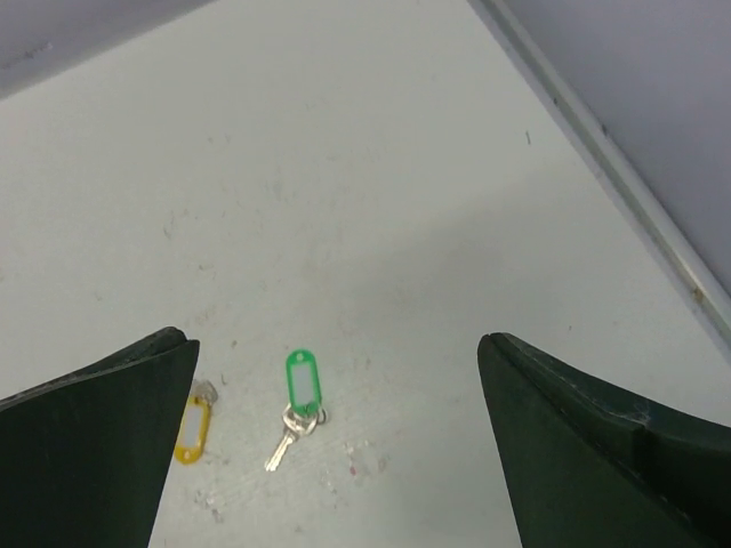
What is the forward (approach-axis) distance from the jaw tips to the yellow-orange key at [191, 442]?
Depth-wise, along the approach, the yellow-orange key at [191, 442] lies in front of the fingers by 2.3 inches.

How far in the gripper's pointing direction does the green key at [302, 362] lie beyond the fingertips?
The approach-axis offset between the TCP and the green key at [302, 362] is 4.2 inches.

Is the gripper currently to the right of the green key at [302, 362], so that it must move left?
Yes.

